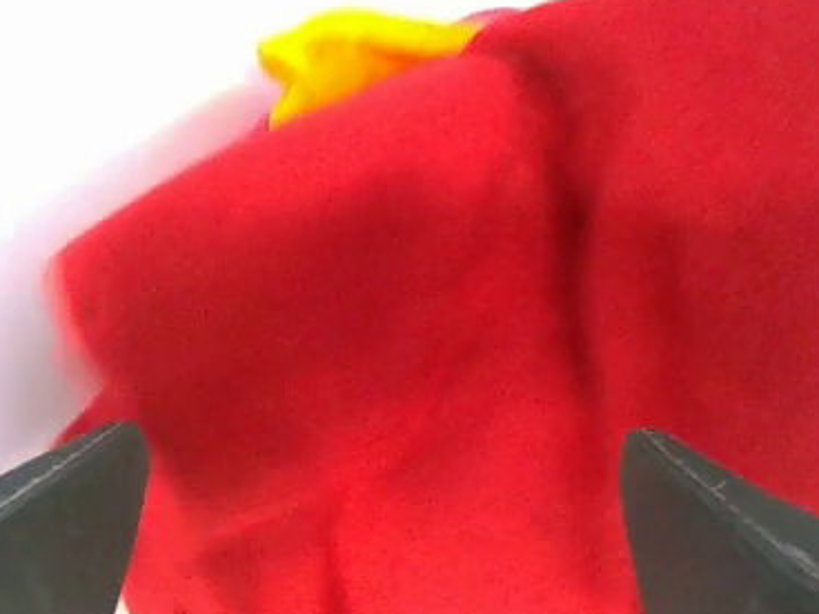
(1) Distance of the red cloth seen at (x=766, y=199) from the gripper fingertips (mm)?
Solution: 89 mm, roughly.
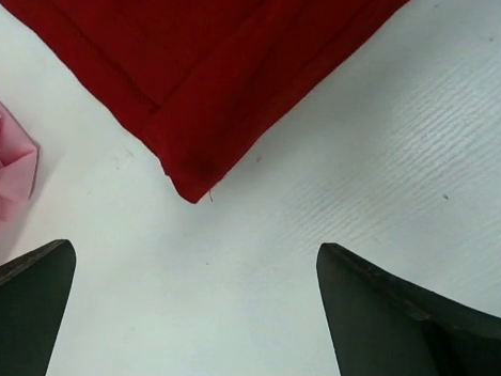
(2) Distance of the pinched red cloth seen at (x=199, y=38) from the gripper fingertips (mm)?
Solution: 109 mm, roughly.
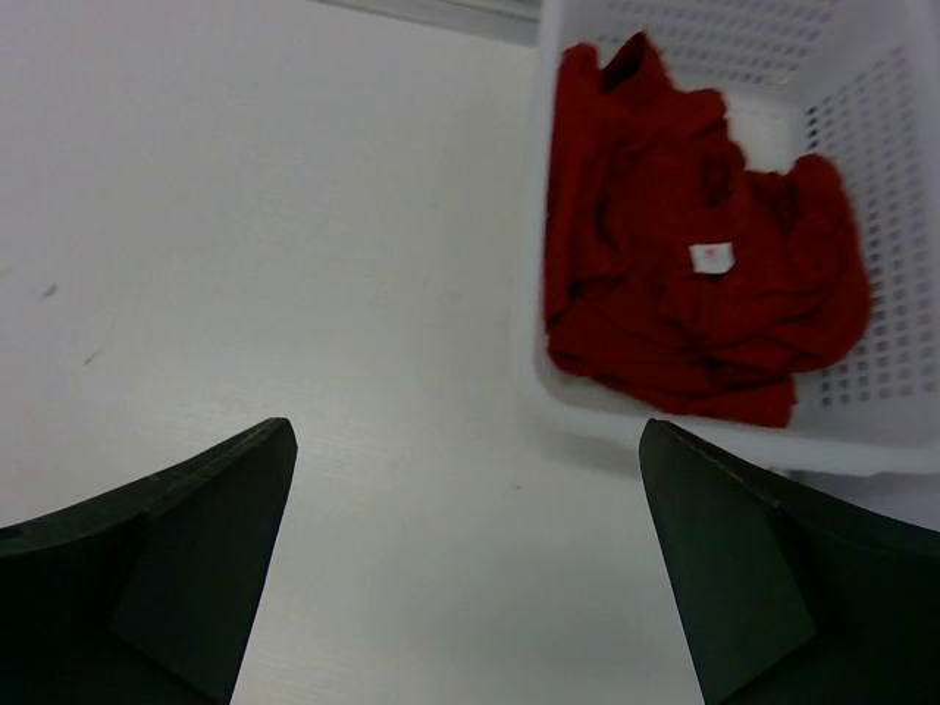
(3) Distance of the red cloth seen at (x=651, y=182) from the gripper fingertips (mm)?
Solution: 315 mm, roughly.
